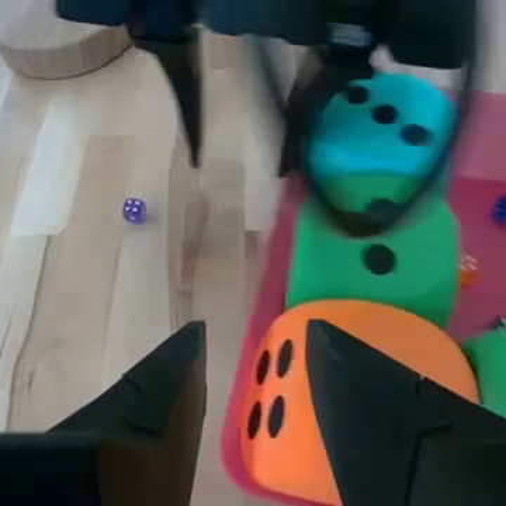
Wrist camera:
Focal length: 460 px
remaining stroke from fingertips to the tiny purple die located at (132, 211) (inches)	8.7
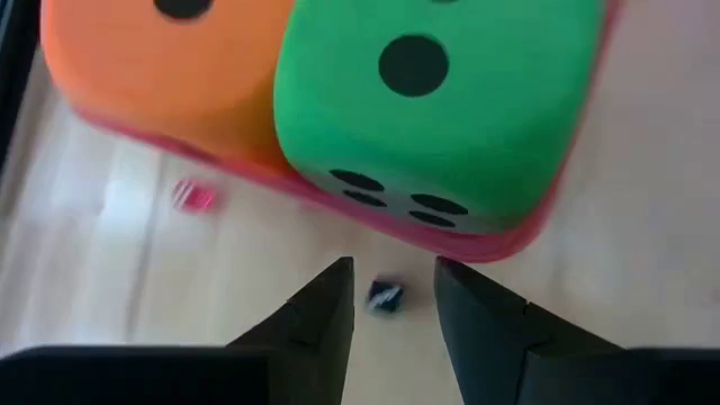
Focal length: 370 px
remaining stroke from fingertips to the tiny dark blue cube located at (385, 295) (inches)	1.6
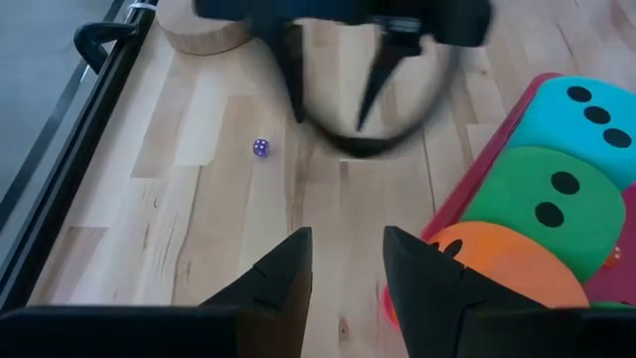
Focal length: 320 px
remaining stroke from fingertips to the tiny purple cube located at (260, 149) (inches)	8.7
